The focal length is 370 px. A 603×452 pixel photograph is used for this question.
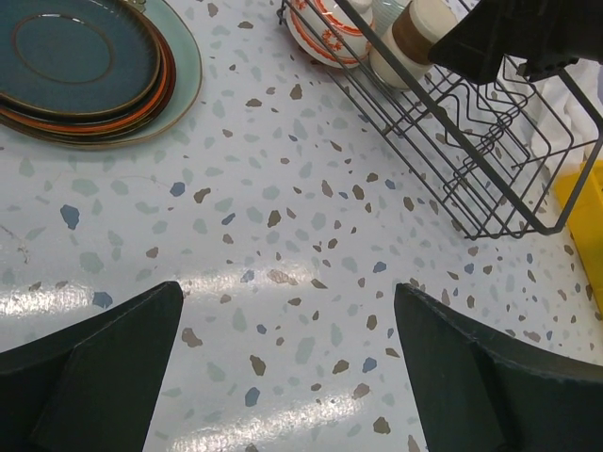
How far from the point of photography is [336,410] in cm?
33.7

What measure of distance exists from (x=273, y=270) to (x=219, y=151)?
0.432 feet

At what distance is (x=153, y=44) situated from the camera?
325mm

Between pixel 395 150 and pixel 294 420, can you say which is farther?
pixel 395 150

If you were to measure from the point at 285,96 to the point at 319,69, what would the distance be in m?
0.072

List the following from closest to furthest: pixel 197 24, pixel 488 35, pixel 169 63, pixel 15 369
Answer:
pixel 15 369 → pixel 488 35 → pixel 169 63 → pixel 197 24

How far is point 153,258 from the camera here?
313 millimetres

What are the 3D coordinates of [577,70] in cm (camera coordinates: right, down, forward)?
(42.2, -24.9, 56.8)

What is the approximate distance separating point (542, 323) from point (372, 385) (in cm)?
27.8

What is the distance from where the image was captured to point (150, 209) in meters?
0.323

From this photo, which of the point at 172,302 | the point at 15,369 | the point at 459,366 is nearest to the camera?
the point at 15,369

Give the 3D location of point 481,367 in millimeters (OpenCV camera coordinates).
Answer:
(36, 29, 75)

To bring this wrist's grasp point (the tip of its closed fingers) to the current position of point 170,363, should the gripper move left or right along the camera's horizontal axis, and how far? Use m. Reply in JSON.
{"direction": "left", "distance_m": 0.103}

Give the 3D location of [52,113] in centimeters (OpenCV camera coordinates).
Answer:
(-18.4, -8.3, 26.1)

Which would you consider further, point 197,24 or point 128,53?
point 197,24

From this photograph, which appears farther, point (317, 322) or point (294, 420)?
point (317, 322)

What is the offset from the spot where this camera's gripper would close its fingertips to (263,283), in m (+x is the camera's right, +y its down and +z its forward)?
(-0.033, 0.027, 0.197)

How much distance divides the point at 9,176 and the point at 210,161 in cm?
16.0

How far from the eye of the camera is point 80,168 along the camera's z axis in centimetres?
31.0

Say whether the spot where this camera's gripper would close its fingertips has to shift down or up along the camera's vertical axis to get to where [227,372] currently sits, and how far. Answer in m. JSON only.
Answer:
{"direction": "down", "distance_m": 0.097}

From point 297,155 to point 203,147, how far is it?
10.0 cm

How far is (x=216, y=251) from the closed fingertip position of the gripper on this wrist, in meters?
0.202

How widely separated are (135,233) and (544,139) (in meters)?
0.581

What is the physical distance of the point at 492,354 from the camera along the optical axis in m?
0.077

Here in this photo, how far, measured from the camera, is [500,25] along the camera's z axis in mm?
281

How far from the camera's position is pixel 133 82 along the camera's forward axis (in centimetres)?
30.4

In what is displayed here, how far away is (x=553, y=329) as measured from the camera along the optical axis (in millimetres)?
487
